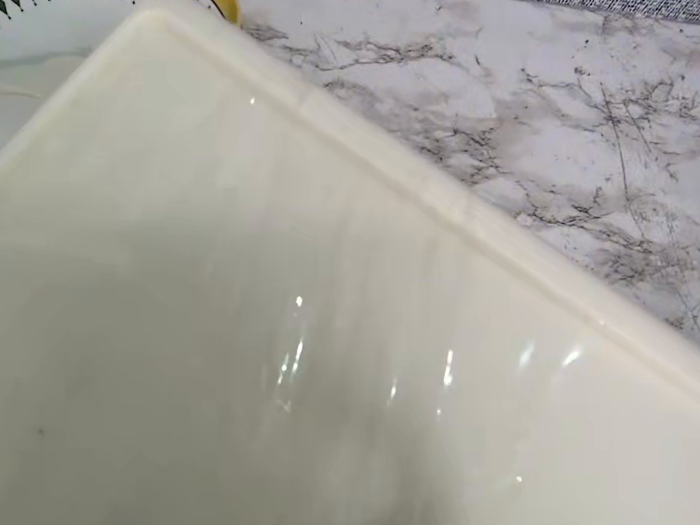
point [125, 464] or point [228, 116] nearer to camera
point [125, 464]
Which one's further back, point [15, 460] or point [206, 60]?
point [206, 60]
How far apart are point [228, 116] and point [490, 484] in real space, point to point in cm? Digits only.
9.8
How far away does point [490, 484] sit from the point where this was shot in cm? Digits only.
11.5
